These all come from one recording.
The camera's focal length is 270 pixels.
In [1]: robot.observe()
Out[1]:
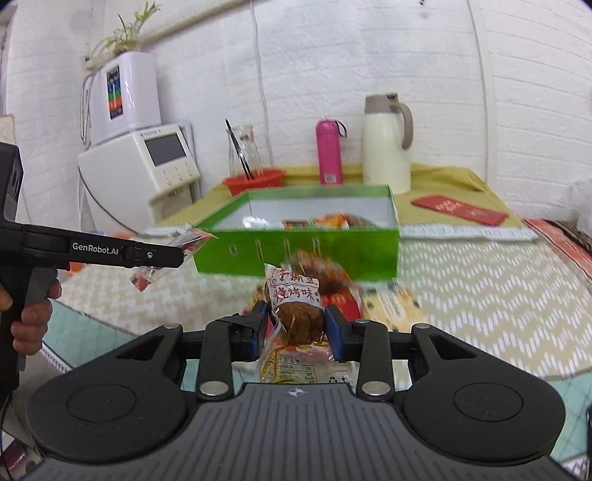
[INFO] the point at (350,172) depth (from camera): 77.1cm.
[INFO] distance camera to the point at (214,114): 83.2cm.
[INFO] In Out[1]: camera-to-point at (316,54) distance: 66.7cm.
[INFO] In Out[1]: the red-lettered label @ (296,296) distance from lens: 13.4cm.
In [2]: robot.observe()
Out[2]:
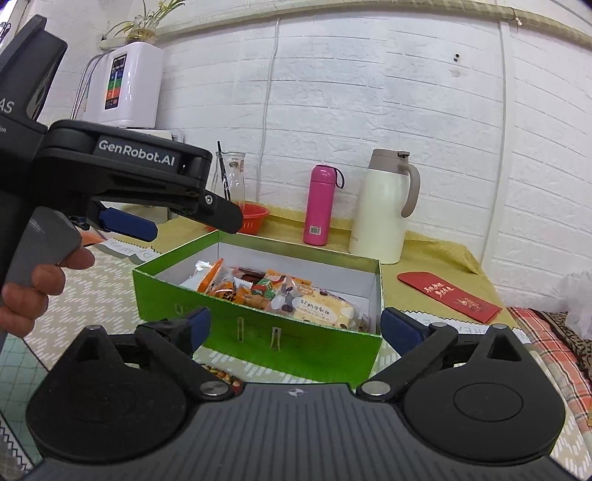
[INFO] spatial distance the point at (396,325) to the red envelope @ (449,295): 42.6cm.
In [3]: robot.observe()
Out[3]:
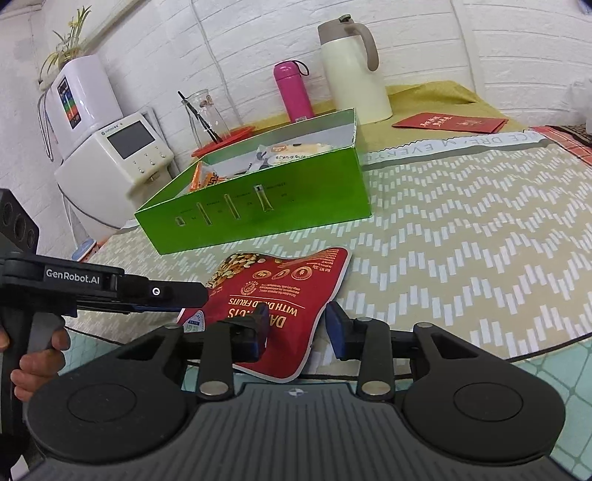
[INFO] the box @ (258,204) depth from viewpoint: 26.0cm.
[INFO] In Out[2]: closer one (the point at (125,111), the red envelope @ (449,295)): The red envelope @ (449,295).
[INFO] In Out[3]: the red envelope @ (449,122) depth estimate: 40.4cm.
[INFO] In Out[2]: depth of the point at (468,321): 36.8cm.
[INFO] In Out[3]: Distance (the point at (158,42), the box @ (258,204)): 79.8cm.
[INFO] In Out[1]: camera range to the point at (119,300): 33.5cm.
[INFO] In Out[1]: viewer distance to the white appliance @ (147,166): 71.1cm.
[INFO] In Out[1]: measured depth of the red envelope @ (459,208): 51.1cm.
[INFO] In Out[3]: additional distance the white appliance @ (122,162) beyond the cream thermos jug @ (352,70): 15.8cm.
